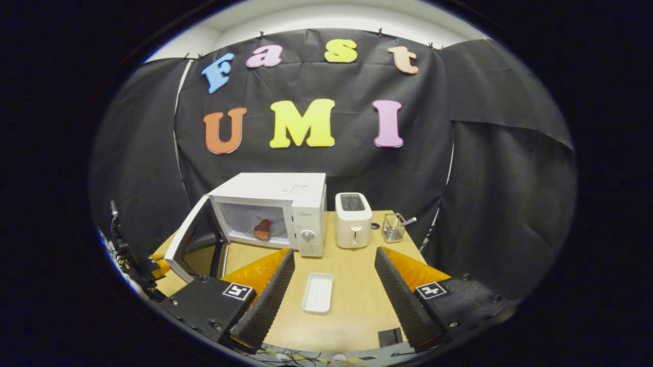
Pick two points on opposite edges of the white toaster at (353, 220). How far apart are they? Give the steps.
Physical span ≈ 12.0 cm
Endpoints: (335, 220), (371, 220)
Apparent span = 371 - 335 = 36 px
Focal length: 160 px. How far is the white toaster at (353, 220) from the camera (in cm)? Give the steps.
Distance from the camera = focal length * physical span / apparent span = 160 * 12.0 / 36 = 53.3 cm
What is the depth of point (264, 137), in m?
0.836
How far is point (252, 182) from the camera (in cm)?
59.8
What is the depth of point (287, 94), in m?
0.768
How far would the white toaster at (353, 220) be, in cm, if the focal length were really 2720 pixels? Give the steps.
Distance from the camera = focal length * physical span / apparent span = 2720 * 12.0 / 36 = 906.7 cm
